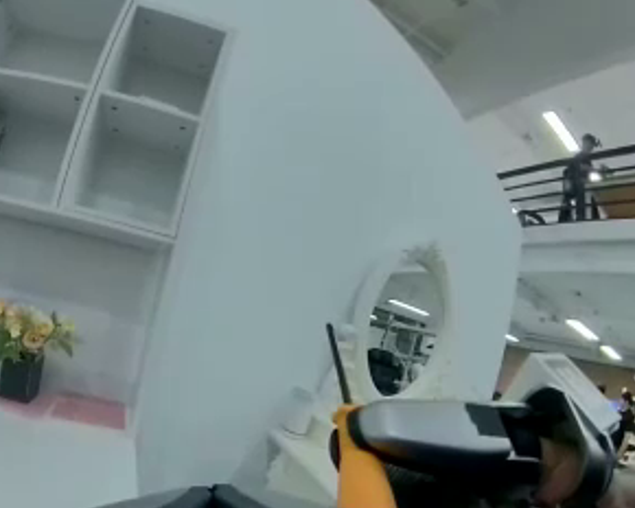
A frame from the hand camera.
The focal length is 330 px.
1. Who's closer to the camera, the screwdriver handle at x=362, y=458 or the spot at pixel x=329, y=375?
screwdriver handle at x=362, y=458
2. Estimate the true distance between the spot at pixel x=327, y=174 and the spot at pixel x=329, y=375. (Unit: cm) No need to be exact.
77
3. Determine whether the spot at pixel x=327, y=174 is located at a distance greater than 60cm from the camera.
yes
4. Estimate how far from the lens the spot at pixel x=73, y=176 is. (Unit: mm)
661
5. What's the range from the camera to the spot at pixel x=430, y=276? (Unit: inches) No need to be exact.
61
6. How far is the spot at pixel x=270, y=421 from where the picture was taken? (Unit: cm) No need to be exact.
111
